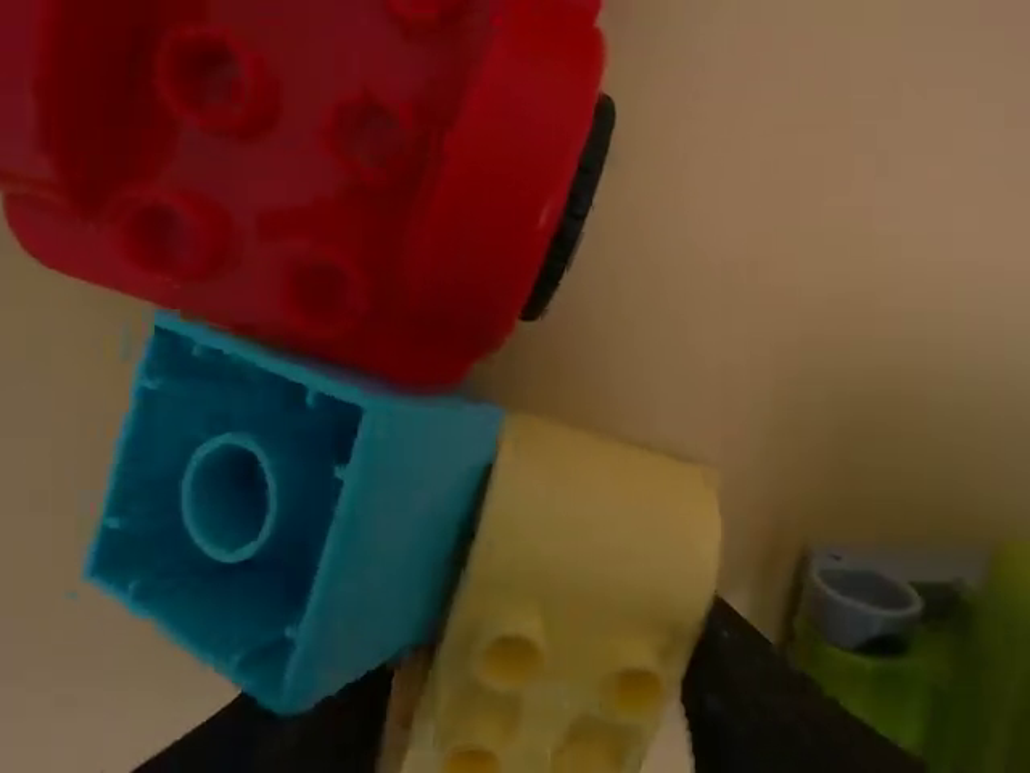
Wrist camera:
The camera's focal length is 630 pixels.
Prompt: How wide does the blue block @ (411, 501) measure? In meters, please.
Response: ~0.04 meters.

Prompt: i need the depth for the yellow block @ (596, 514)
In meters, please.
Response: ~0.07 meters.

